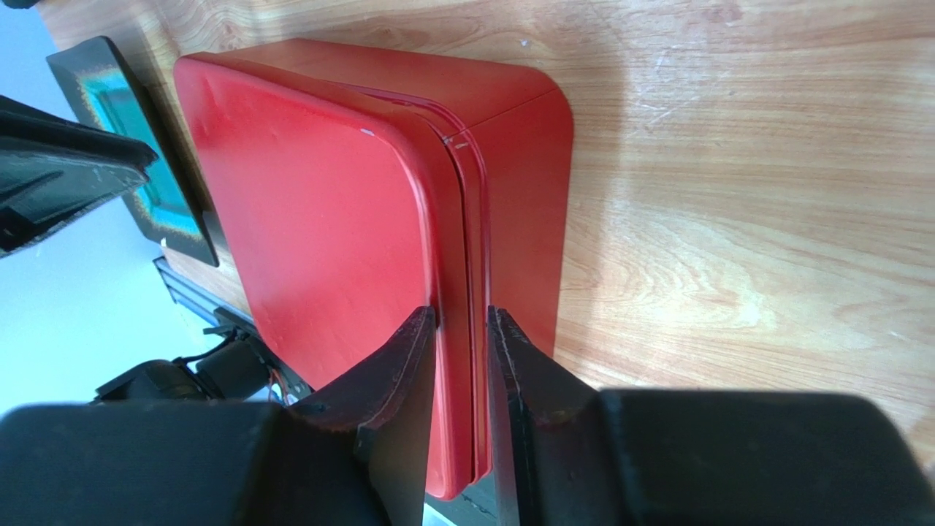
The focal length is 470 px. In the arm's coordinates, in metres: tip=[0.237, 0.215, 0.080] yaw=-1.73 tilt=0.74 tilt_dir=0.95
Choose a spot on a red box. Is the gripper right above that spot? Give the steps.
Red box: pixel (384, 155)
Where the gripper would land: (500, 283)
Offset right in the image ≈ -0.022 m
Offset up in the image ≈ 0.049 m
Image right, in the arm's axes = (cos(yaw), sin(yaw)) = (cos(-1.73), sin(-1.73)) = (-0.159, -0.987)
Image up, in the arm's axes = (-sin(yaw), cos(yaw)) = (0.987, -0.159)
Move = offset right × image right + offset up × image up = -0.022 × (-0.159, -0.987) + 0.049 × (0.987, -0.159) = (0.052, 0.014) m
Goal = tip + move = (0.237, 0.215) + (0.052, 0.014) = (0.289, 0.229) m
Length of the move = √(0.052² + 0.014²) = 0.054 m
Lined up (within 0.02 m)? 0.054 ≥ 0.02, so no
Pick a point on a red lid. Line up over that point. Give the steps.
Red lid: pixel (329, 170)
Where the gripper would land: (500, 283)
Offset right in the image ≈ -0.053 m
Offset up in the image ≈ 0.036 m
Image right, in the arm's axes = (cos(yaw), sin(yaw)) = (cos(-1.73), sin(-1.73)) = (-0.159, -0.987)
Image up, in the arm's axes = (-sin(yaw), cos(yaw)) = (0.987, -0.159)
Move = offset right × image right + offset up × image up = -0.053 × (-0.159, -0.987) + 0.036 × (0.987, -0.159) = (0.044, 0.047) m
Goal = tip + move = (0.237, 0.215) + (0.044, 0.047) = (0.281, 0.262) m
Length of the move = √(0.044² + 0.047²) = 0.064 m
Lined up before the move (within 0.02 m)? 0.064 ≥ 0.02, so no
